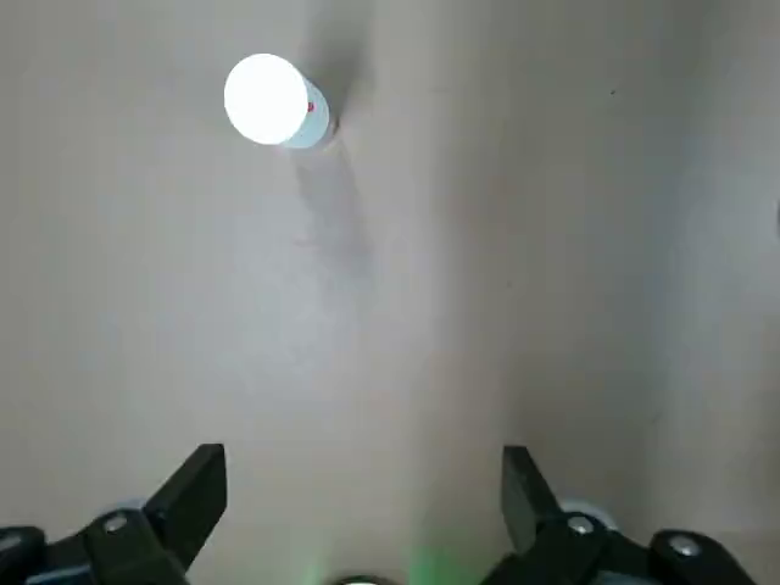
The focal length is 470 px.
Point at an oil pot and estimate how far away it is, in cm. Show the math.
Location: (269, 100)
Edge pixels: (244, 137), (303, 76)
Size in the image = sqrt((303 - 244)^2 + (137 - 76)^2) = 85 px
True size: about 6.0 cm
Distance = focal length * true size / size in the image = 470 * 6.0 / 85 = 33.2 cm
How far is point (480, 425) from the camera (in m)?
0.599
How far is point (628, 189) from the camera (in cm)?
51.9
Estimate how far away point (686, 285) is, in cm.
54.9
